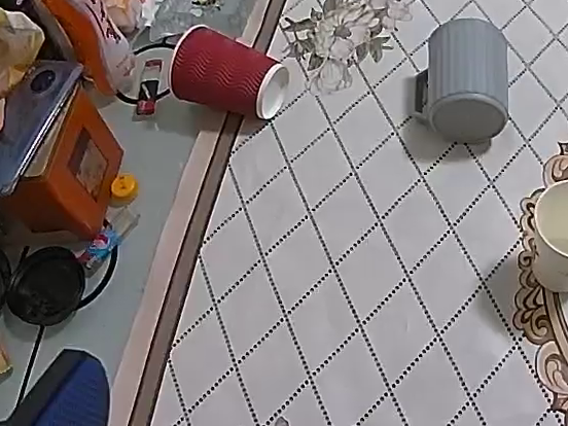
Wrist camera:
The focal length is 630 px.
Query: Putting the grey mug into the spot the red paper cup currently occupies means moving it which way in the image, right or left?
Result: left
Query: If this photo were printed as a transparency, would the grey mug appear on the right or left when viewed face-down?
Result: left
